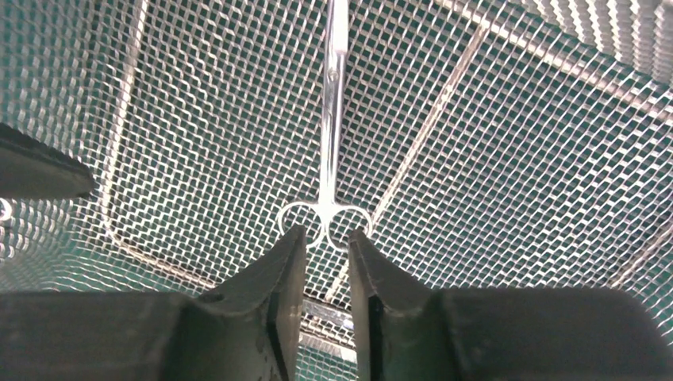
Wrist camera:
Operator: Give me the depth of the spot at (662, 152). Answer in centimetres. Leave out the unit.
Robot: 17.5
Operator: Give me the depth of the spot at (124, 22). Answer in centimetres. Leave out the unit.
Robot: 17.3
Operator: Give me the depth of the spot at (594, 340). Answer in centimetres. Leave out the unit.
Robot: 3.2
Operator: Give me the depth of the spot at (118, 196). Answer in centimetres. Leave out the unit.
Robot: 21.2
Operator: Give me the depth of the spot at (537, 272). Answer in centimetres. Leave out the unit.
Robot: 20.7
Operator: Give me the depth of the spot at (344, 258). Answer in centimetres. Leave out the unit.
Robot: 21.4
